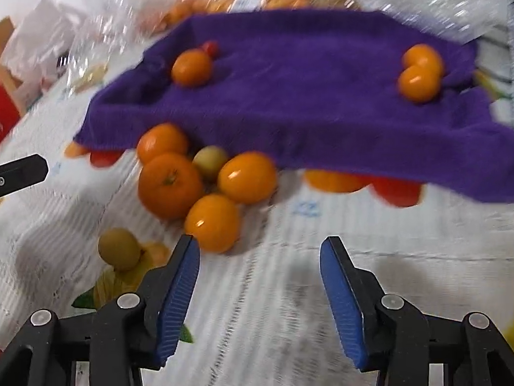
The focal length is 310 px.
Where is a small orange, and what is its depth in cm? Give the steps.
Location: (213, 220)
Edges: (195, 203), (234, 242)
Size in pixels = √((234 − 195)² + (242 − 203)²) = 55 px
Real size ≈ 3.1 cm
Distance = focal length × real size / size in pixels = 310 × 3.1 / 55 = 17.5 cm
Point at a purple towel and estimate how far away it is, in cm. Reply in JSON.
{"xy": [303, 86], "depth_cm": 26.8}
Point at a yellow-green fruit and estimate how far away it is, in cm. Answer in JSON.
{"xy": [119, 249], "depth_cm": 16.8}
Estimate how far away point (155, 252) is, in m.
0.18
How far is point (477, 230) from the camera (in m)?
0.15
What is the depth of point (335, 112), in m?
0.24
